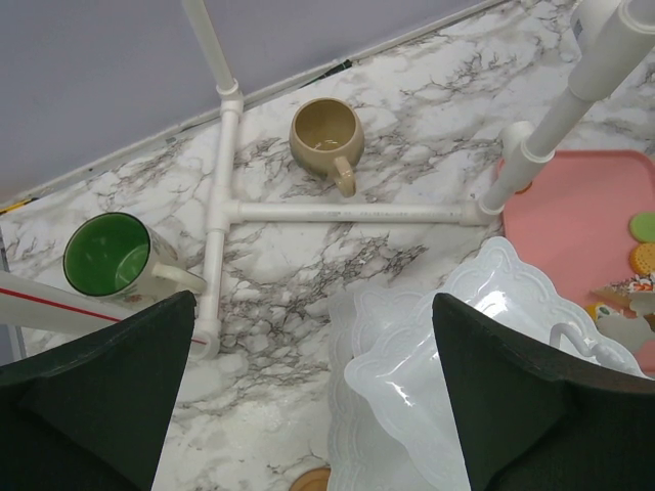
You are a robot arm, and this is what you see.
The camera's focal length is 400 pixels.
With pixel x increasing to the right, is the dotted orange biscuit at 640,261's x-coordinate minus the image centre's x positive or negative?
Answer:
positive
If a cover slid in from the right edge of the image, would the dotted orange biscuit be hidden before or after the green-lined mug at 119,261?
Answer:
before
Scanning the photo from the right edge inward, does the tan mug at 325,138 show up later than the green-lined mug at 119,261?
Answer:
no
